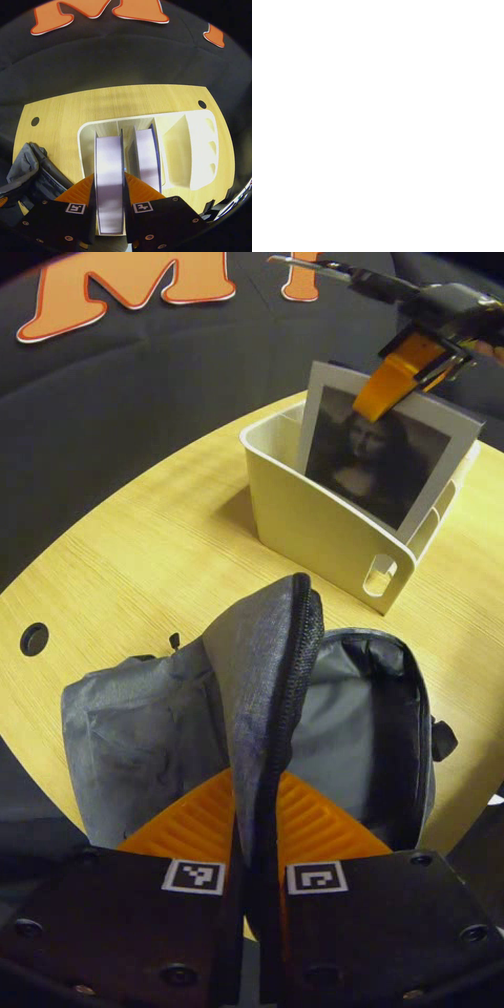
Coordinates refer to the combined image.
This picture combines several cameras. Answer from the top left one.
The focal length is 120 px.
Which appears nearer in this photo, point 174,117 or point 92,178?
point 92,178

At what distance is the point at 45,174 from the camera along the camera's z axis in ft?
0.92

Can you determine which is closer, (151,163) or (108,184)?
(108,184)

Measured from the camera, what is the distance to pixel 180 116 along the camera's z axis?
0.26m

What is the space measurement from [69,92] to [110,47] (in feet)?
1.07

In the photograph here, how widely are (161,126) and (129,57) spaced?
278 millimetres

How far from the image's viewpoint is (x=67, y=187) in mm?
291

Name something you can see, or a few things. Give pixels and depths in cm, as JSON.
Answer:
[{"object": "bookshelf", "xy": [193, 147], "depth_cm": 23.1}]

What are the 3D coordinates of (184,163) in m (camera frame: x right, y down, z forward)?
(0.160, 0.108, 0.252)

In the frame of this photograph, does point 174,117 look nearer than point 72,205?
No

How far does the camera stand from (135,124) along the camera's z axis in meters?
0.26

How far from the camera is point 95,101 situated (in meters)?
0.46

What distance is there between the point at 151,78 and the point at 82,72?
0.29 meters

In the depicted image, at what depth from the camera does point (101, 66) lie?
0.35 meters

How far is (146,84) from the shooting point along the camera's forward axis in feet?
1.63

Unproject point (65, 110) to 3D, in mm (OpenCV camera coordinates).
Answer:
(-268, -82, 447)

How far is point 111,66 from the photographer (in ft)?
1.18

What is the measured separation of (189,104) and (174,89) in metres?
0.11
